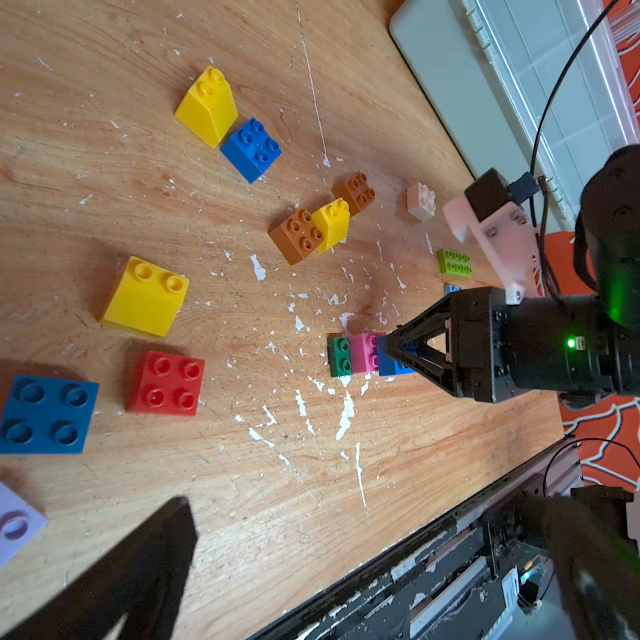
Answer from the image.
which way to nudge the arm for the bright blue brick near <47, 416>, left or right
left
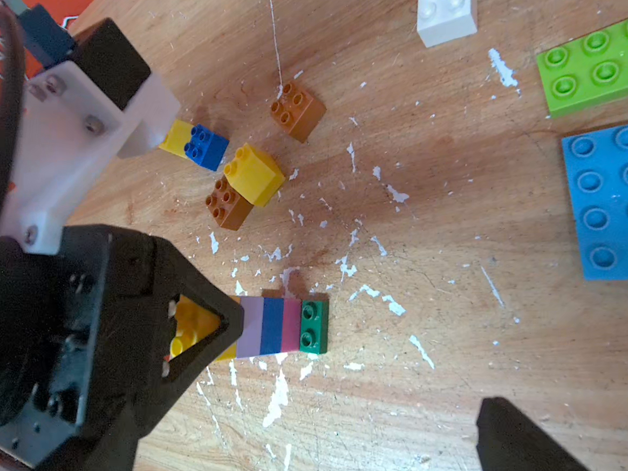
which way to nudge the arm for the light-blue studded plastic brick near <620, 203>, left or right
right
